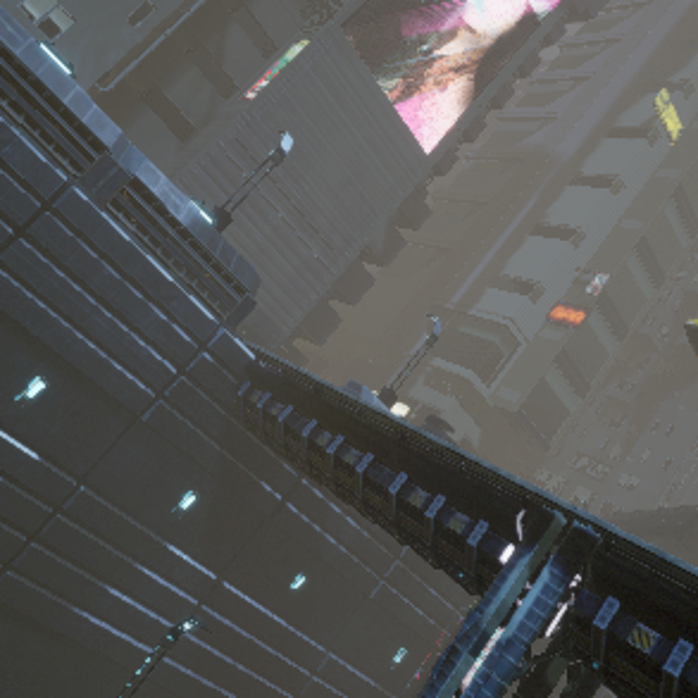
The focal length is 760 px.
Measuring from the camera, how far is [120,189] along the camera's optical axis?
2148 cm

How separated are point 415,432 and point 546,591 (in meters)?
5.08

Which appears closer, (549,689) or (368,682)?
(549,689)

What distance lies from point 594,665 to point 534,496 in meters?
3.20

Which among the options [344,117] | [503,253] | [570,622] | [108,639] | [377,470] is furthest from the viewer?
[503,253]

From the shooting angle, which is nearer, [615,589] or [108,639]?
[615,589]

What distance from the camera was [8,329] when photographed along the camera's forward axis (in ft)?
67.7

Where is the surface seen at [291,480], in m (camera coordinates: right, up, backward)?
(-1.84, -4.36, -26.36)

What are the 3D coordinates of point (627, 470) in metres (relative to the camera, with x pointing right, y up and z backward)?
(25.11, -10.74, -67.56)

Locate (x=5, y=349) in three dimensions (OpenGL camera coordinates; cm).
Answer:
(-894, 7, -2074)

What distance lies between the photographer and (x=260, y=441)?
2559cm

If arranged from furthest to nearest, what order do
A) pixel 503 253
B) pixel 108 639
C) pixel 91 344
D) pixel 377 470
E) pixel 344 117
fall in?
pixel 503 253
pixel 344 117
pixel 108 639
pixel 91 344
pixel 377 470

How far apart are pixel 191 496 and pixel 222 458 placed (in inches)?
57.9

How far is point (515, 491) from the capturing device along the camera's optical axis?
1571 centimetres

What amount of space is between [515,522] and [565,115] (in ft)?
214

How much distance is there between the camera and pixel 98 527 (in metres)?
23.1

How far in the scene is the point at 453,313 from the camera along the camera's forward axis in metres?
63.5

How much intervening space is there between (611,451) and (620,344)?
14761 mm

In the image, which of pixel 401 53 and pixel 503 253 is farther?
pixel 503 253

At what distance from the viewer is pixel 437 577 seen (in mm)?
31282

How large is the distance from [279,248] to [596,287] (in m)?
32.0

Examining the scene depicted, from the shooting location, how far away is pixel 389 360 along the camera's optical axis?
6794 cm

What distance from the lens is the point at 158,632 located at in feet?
81.9
